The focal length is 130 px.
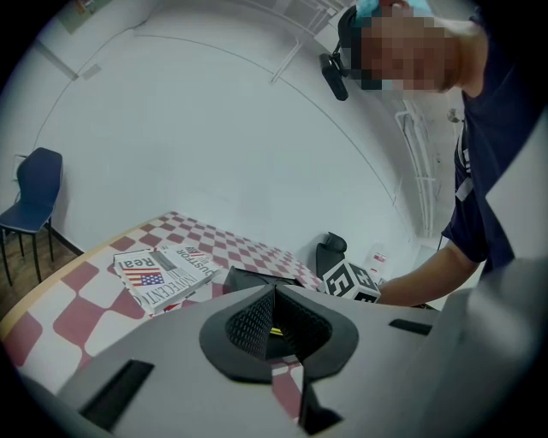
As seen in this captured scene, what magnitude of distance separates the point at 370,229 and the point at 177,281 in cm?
216.9

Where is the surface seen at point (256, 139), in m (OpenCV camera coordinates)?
(-0.125, -0.600, 0.876)

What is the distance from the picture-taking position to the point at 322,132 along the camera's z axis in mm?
1057

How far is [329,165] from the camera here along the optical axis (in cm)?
115.4

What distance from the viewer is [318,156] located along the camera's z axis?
1.093m

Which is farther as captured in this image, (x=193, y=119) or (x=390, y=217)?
(x=390, y=217)

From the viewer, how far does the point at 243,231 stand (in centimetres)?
98.4

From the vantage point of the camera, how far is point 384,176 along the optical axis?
156.5cm

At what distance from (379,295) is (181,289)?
377 mm

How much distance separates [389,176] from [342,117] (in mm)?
1313

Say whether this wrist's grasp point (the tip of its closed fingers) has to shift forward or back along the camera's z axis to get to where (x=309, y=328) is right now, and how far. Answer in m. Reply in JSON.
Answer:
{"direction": "back", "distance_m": 0.050}

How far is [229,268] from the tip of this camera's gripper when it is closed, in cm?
42.5

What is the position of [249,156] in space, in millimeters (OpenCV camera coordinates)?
(-173, -461, 887)

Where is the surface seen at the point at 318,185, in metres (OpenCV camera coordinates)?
(0.418, -0.314, 1.148)

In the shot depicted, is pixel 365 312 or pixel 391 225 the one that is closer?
pixel 365 312

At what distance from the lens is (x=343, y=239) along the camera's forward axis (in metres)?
1.436

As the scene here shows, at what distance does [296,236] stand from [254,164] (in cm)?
71.6

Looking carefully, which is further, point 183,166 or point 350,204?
point 350,204

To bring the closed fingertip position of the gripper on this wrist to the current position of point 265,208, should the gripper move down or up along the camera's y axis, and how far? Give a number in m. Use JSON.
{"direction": "up", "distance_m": 0.136}

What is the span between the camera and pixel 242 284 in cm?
29.8

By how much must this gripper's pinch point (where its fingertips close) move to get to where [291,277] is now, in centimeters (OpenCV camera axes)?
(8.8, 25.4, 52.5)

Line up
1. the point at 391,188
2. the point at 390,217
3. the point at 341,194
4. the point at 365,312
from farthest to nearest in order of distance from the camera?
the point at 390,217, the point at 391,188, the point at 341,194, the point at 365,312

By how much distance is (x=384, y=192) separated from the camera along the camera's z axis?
5.384 ft

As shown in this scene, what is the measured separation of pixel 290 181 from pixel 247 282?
0.896 meters

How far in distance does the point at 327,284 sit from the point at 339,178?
4.239 ft

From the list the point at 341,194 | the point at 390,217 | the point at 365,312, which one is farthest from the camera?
the point at 390,217

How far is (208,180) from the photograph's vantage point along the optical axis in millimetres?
821
